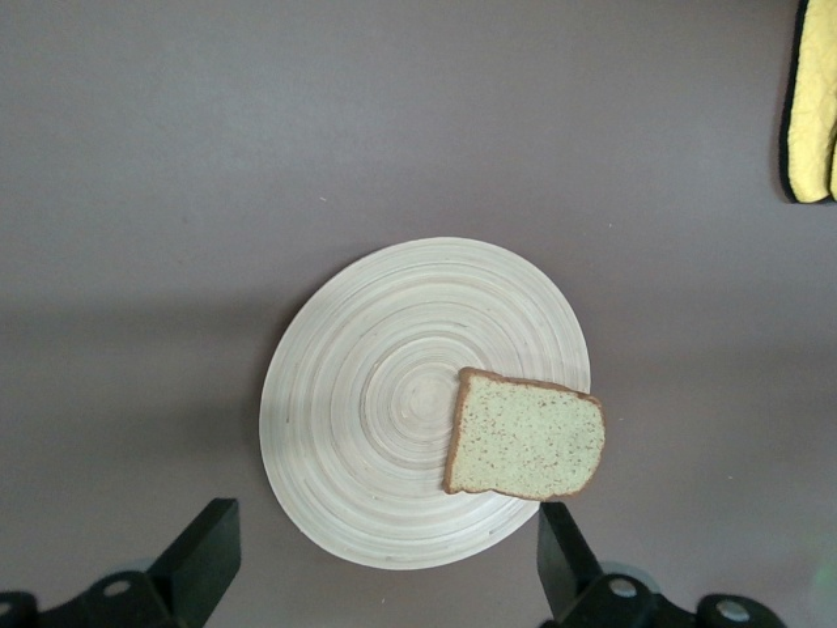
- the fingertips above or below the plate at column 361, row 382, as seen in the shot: Below.
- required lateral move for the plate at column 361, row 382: Left.
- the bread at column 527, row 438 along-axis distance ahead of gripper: 297 millimetres.
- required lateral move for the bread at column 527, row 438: Right.
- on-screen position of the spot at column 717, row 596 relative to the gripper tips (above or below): Below.
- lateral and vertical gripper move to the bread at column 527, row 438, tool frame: Right 107 millimetres; down 74 millimetres.
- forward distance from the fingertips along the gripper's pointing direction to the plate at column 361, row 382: 272 millimetres.
